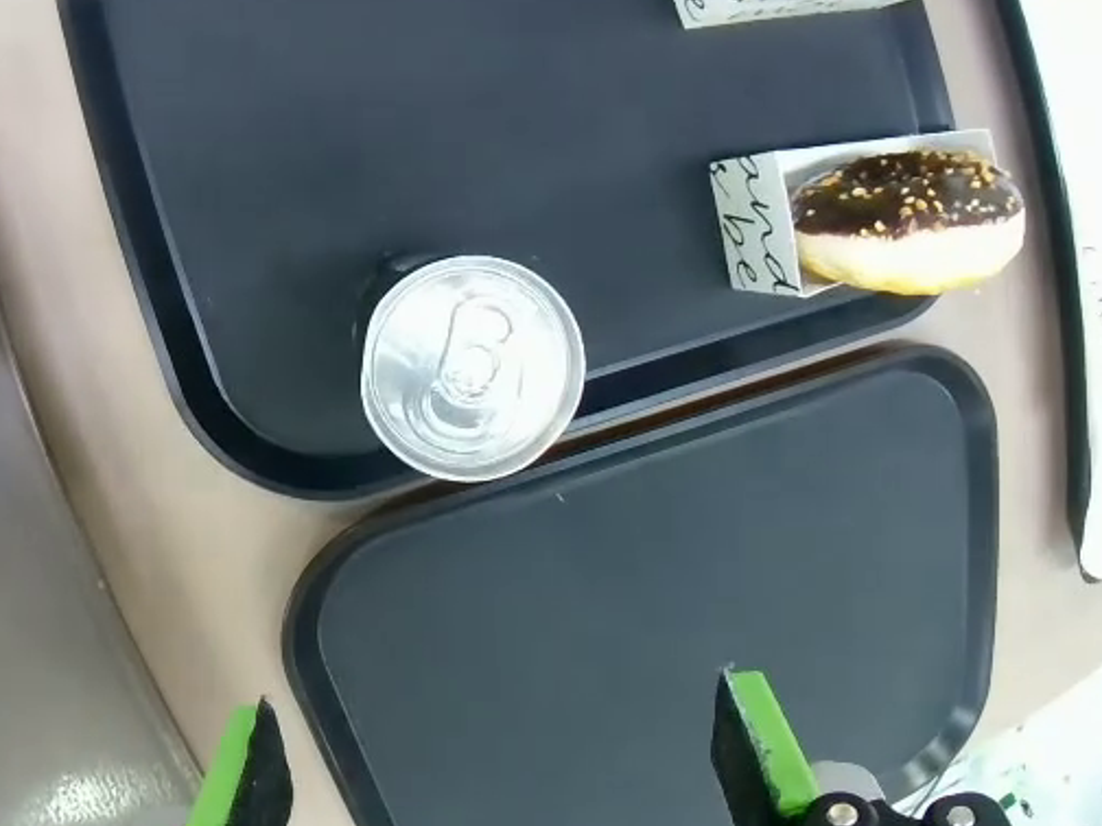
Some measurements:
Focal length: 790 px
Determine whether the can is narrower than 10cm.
Yes

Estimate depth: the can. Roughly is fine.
About 18cm

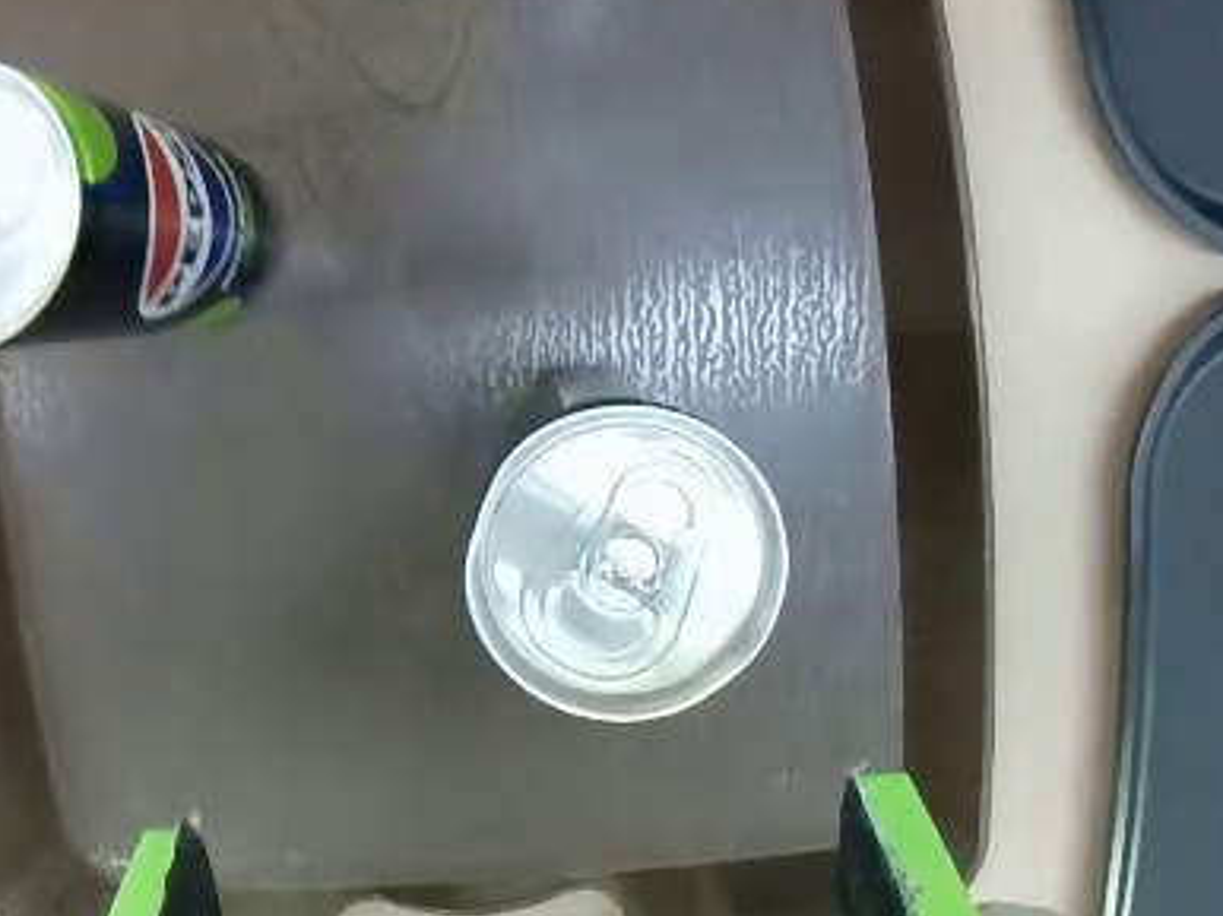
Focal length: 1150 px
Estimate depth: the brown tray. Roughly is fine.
About 30cm

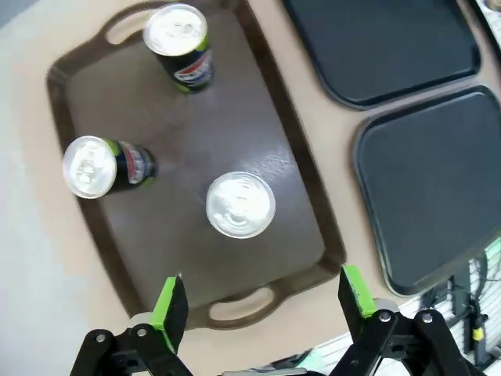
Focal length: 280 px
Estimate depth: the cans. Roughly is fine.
About 22cm

